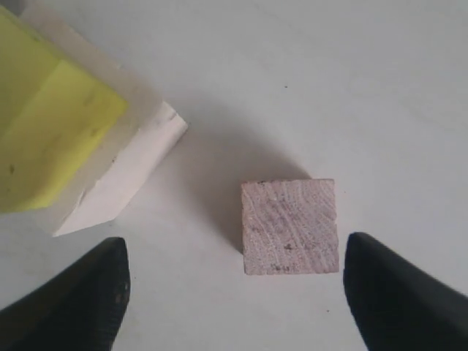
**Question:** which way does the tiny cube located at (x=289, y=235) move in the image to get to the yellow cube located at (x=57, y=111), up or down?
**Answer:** up

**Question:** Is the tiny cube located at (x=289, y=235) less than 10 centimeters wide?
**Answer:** Yes.

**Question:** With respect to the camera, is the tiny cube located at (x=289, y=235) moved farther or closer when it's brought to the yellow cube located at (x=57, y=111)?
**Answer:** closer

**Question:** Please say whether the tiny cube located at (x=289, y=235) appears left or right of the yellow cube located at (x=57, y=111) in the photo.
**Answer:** right

